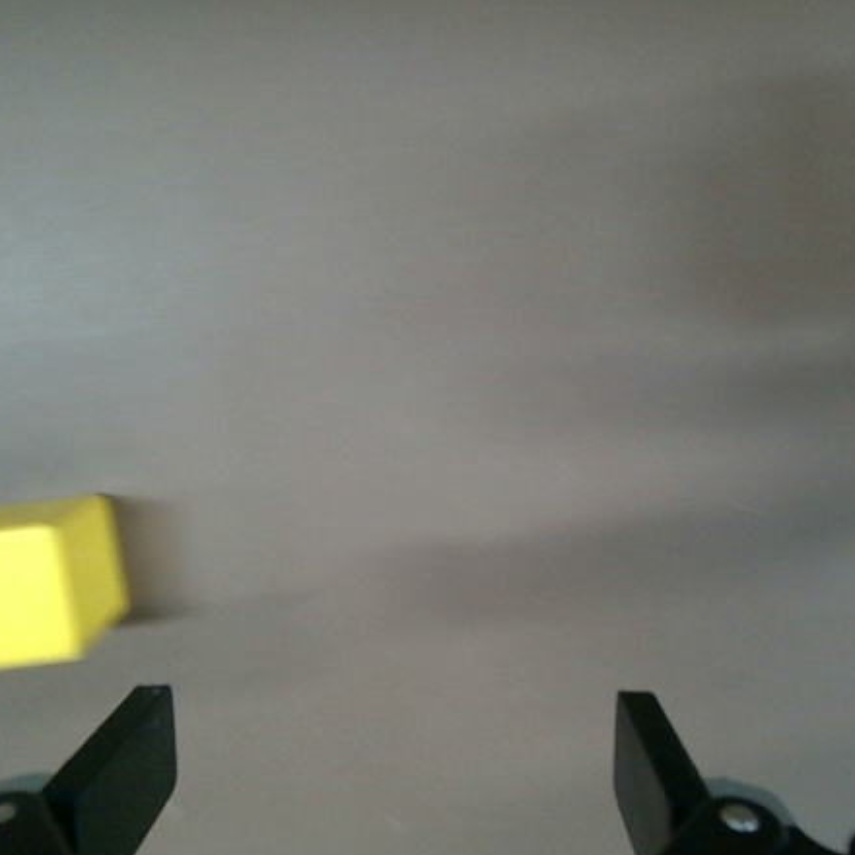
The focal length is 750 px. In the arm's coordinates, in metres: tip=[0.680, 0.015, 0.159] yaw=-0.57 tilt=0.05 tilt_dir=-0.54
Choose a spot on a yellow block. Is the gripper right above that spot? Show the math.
Yellow block: at (22, 583)
Where the gripper would land: (402, 537)
Gap right in the picture ≈ -0.131 m
Gap up in the picture ≈ 0.000 m
Picture right, in the arm's axes = (cos(yaw), sin(yaw)) = (cos(-0.57), sin(-0.57)) = (0.842, -0.540)
Picture up, in the arm's axes = (-sin(yaw), cos(yaw)) = (0.540, 0.842)
Move = gap right × picture right + gap up × picture up = -0.131 × (0.842, -0.540) + 0.000 × (0.540, 0.842) = (-0.110, 0.071) m
New position = tip + move = (0.680, 0.015) + (-0.110, 0.071) = (0.570, 0.086) m
Distance to move = √((-0.110)² + 0.071²) = 0.131 m
Lined up (within 0.02 m)? 0.131 ≥ 0.02, so no
